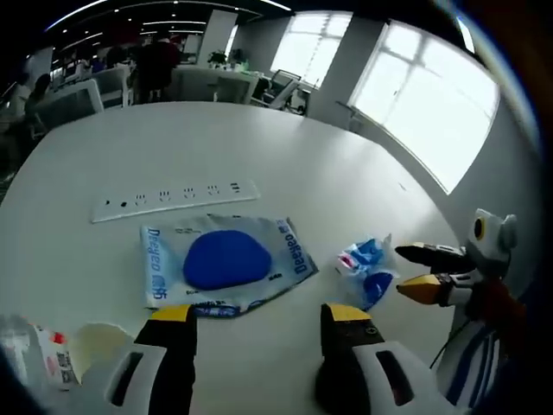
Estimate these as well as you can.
When the crumpled blue tissue pack seen at (366,266) and the blue disc seen at (226,259) are compared by distance to the camera, the closer is the blue disc.
The distance from the camera to the white power strip seen at (175,199) is 0.264 metres.
The distance from the camera to the spot at pixel (144,238) comes out to 0.195 metres.
The camera's distance to the spot at pixel (391,152) is greater than its distance to the spot at pixel (202,285) by 1.481 metres.
The Euclidean distance from the white power strip seen at (175,199) to the crumpled blue tissue pack seen at (366,266) measures 0.322 metres.
Along the camera's viewing axis, the spot at pixel (362,98) is 1.853 metres out.
The Euclidean distance from the spot at pixel (406,327) to the blue disc seen at (226,259) measures 0.339 metres.
